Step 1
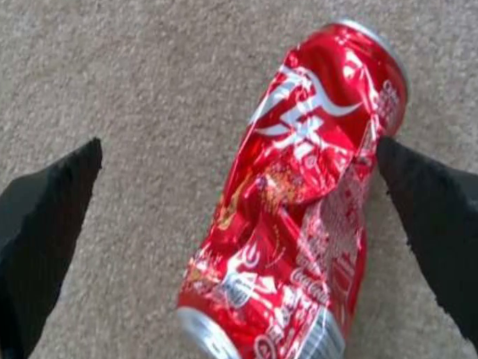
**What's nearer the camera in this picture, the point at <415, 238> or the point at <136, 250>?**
the point at <415, 238>

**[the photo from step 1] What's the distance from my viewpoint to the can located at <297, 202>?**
15 centimeters

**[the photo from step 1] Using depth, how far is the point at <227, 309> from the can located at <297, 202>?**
5 centimeters

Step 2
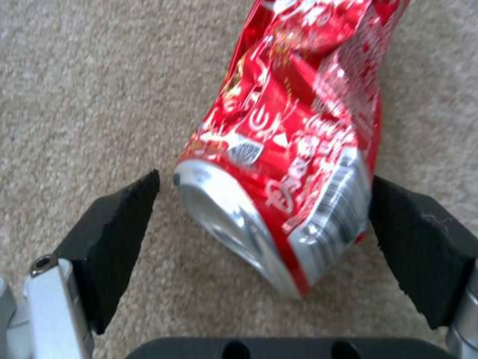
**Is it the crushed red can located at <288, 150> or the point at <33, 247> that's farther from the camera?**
the point at <33, 247>

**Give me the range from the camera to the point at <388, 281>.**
11 centimeters

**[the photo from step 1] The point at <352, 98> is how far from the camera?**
16 centimeters

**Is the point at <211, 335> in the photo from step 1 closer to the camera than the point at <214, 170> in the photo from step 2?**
no

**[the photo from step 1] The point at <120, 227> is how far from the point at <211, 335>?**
8 centimeters

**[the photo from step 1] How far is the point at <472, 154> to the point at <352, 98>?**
9 centimeters

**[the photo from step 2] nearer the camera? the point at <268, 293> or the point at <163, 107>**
the point at <268, 293>

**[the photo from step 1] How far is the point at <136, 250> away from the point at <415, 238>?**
14 centimeters

